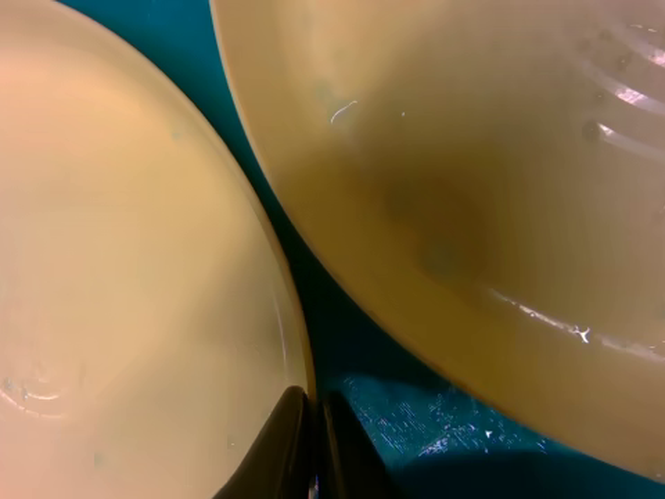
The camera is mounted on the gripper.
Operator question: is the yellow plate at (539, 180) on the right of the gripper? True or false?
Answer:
True
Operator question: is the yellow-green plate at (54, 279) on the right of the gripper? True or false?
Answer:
False
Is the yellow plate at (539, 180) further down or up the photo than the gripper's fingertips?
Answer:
Up
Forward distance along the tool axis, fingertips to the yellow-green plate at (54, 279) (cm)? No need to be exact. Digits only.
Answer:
4
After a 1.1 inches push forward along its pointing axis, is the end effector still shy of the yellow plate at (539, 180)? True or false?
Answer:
False
